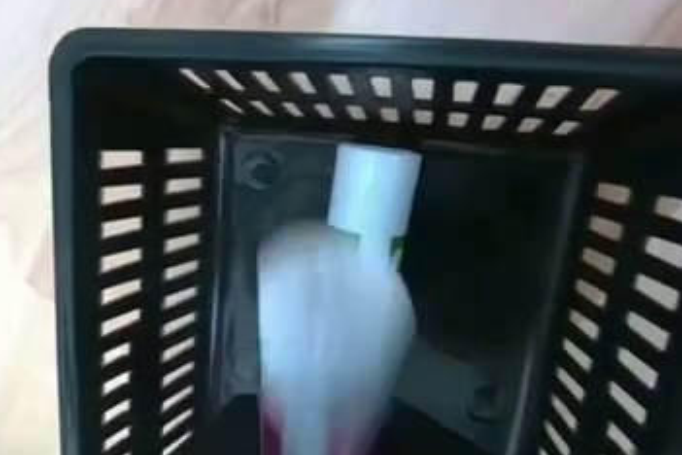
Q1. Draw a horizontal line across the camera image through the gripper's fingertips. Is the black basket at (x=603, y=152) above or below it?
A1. The black basket at (x=603, y=152) appears above the gripper's fingertips in the camera image.

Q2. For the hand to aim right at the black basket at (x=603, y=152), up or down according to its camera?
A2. The gripper, to aim squarely at the black basket, must move in the image up.

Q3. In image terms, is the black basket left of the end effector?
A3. no

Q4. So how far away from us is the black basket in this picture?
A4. The z-distance from the camera to the black basket is 0.127 m.

